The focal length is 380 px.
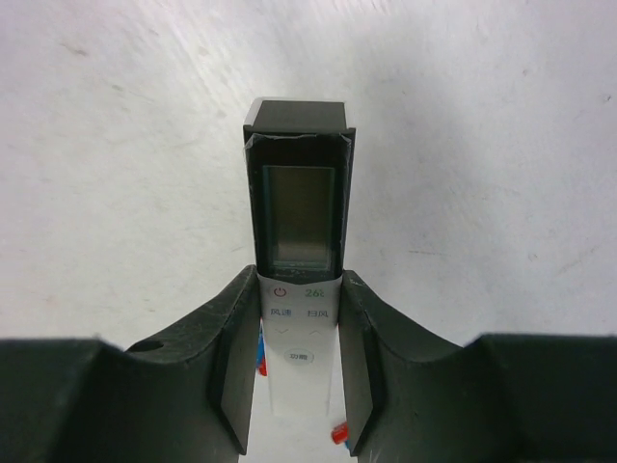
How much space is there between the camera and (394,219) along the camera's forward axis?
0.210 m

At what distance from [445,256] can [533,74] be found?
0.100 meters

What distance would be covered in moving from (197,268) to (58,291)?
11.1 centimetres

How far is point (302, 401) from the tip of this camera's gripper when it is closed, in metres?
0.063

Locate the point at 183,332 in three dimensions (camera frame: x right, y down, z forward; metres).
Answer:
(-0.027, 0.022, 0.083)

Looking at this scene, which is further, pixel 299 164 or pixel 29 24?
pixel 29 24

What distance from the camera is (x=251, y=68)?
18.4 cm

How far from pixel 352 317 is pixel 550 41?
153mm

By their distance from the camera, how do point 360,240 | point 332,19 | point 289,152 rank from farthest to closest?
point 360,240 > point 332,19 > point 289,152

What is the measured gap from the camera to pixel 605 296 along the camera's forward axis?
0.214 m

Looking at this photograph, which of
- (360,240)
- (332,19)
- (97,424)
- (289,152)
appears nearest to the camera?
(97,424)

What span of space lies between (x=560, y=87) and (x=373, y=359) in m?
0.166

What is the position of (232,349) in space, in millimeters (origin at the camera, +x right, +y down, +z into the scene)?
(-17, 28, 88)

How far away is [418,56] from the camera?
173 millimetres

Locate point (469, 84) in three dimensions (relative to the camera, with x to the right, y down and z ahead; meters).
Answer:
(0.076, -0.068, 0.175)

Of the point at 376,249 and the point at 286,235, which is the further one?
the point at 376,249

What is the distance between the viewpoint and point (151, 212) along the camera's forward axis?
0.228 metres

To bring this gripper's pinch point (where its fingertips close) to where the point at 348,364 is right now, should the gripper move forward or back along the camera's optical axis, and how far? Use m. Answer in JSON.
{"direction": "back", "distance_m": 0.034}

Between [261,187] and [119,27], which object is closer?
[261,187]

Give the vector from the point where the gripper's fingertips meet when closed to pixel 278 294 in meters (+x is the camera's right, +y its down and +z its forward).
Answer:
(-0.007, 0.003, -0.019)

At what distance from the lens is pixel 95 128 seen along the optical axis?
0.209 meters

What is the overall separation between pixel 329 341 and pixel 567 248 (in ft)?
0.491

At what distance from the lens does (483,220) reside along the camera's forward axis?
20.4cm

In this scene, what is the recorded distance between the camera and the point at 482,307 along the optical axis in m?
0.228

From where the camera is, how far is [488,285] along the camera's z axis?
0.725ft

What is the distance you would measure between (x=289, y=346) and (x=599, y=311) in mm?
191

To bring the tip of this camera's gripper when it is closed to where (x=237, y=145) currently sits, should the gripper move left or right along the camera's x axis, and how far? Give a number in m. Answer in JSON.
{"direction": "left", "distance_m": 0.034}
